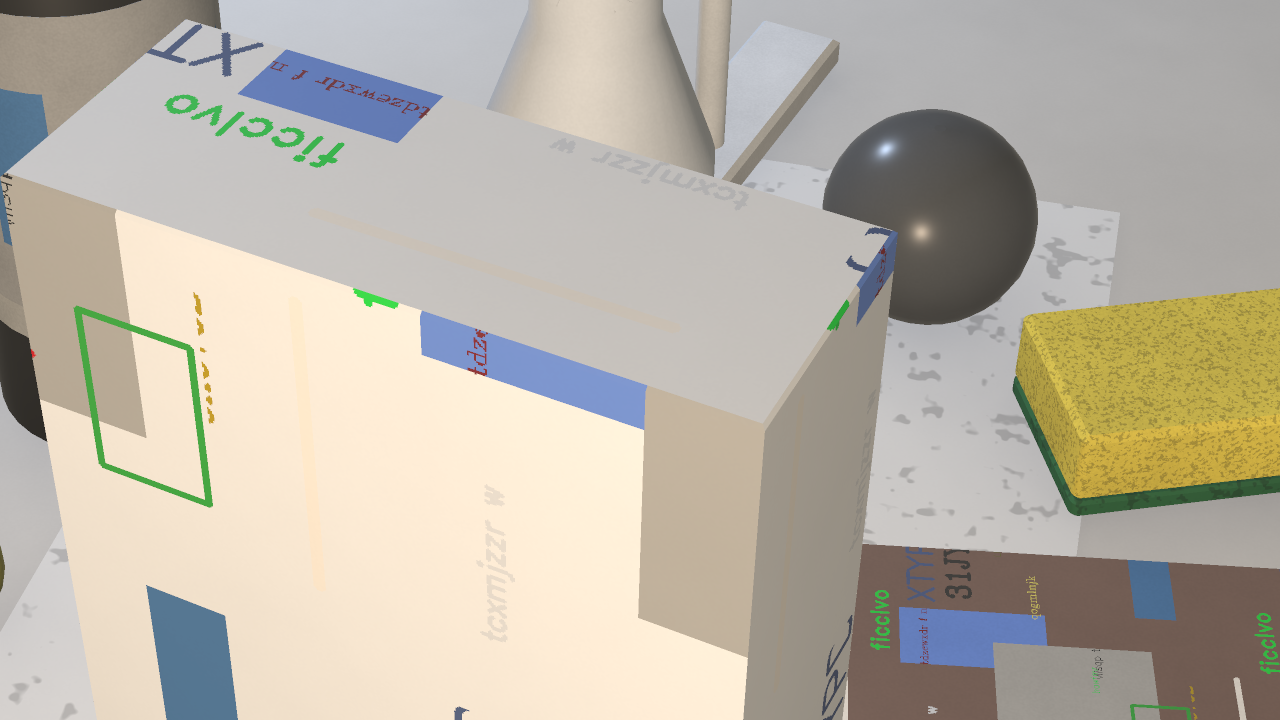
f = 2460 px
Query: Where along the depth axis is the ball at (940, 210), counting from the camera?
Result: The depth at the ball at (940, 210) is 72.9 centimetres.
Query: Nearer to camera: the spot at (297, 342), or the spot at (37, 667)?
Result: Checking the spot at (297, 342) against the spot at (37, 667), the one with less depth is the spot at (297, 342).
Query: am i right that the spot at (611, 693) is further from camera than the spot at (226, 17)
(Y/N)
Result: N
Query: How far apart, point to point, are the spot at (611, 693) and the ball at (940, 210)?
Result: Measured point to point, the spot at (611, 693) and the ball at (940, 210) are 29.1 centimetres apart.
